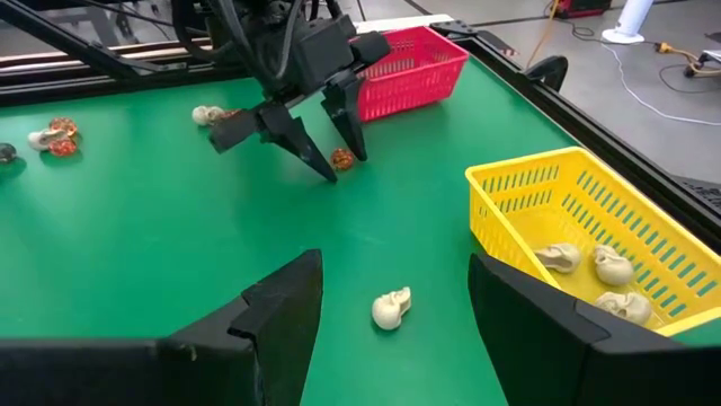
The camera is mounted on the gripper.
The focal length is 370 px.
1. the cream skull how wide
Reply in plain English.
My estimate is 2.8 cm.
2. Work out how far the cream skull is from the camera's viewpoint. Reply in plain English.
Maybe 24.3 cm.
